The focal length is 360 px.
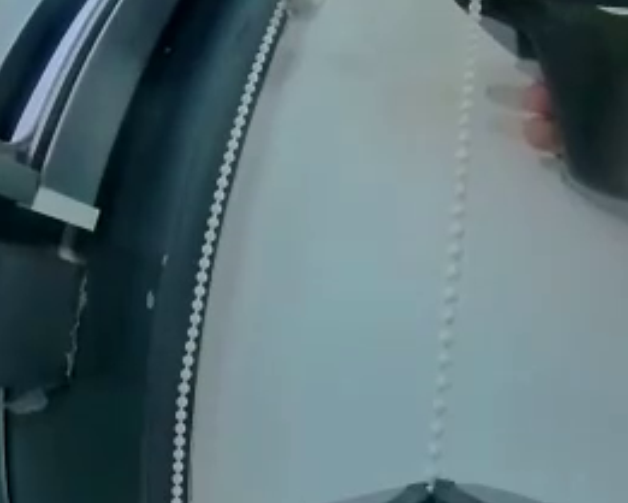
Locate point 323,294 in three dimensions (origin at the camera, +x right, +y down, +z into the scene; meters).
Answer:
(0.004, 0.020, 0.172)

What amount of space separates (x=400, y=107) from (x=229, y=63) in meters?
0.093

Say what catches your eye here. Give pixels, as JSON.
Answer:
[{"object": "bead chain", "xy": [453, 232]}]

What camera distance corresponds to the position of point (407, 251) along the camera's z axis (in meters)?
0.160

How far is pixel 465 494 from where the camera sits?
0.079 metres

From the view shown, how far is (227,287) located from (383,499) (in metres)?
0.132

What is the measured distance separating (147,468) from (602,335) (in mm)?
220

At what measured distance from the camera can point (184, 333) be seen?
0.178 m

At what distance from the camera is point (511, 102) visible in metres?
0.160

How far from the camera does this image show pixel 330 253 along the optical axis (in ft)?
0.571

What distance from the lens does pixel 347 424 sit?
15.3 cm

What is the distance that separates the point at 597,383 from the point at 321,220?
0.151 meters

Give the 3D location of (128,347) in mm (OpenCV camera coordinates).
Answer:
(-88, 42, 166)

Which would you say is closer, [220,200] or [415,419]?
[415,419]

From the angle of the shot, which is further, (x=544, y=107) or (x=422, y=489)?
(x=544, y=107)

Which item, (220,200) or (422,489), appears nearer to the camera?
(422,489)

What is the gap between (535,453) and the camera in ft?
0.402

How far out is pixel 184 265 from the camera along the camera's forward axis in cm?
17.7
